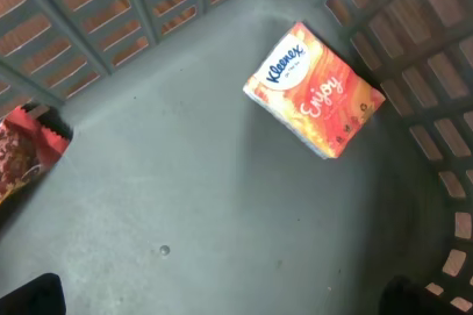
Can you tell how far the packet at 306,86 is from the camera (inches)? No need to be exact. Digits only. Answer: 9
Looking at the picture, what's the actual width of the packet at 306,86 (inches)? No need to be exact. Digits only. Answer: 3
